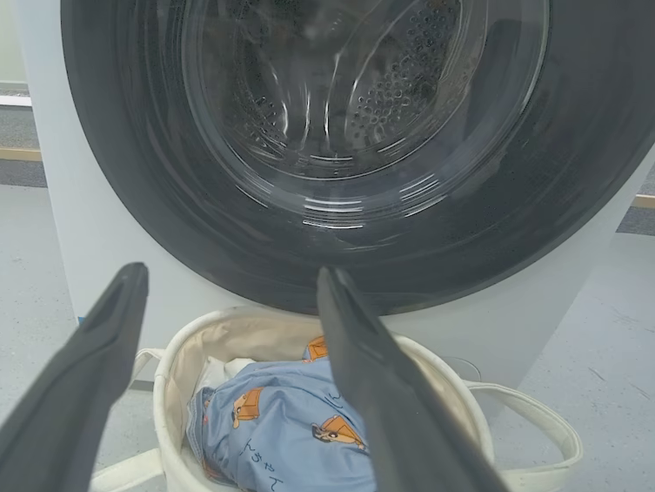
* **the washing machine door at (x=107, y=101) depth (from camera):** 314 millimetres
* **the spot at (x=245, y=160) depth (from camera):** 401 millimetres
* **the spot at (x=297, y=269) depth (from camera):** 409 millimetres
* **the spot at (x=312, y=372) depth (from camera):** 405 millimetres
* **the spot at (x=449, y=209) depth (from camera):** 401 millimetres
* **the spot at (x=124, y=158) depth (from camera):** 338 millimetres
